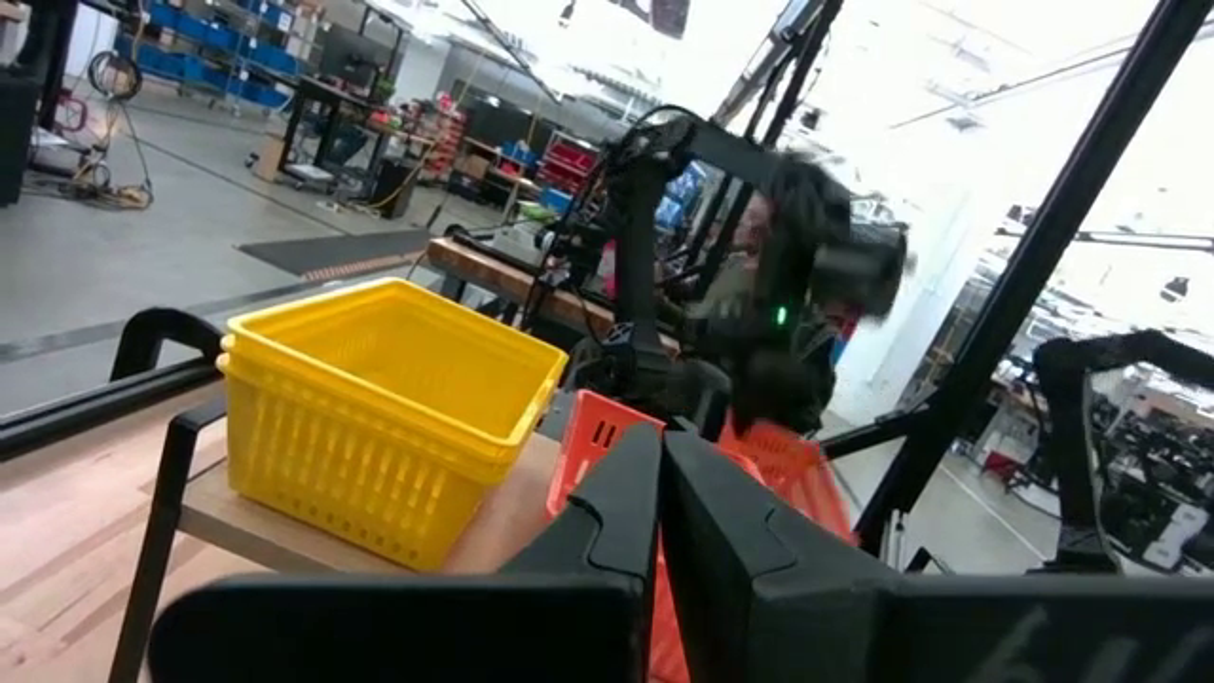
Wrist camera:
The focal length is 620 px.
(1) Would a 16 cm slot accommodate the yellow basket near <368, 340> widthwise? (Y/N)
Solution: Y
